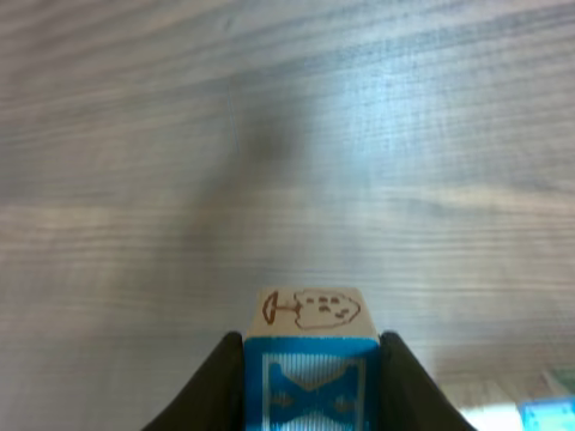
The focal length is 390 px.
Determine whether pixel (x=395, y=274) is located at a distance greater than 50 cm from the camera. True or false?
False.
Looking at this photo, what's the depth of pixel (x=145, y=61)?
18.5 cm.
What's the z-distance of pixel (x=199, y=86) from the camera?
18.6 cm.
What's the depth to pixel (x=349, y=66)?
18.2 cm.
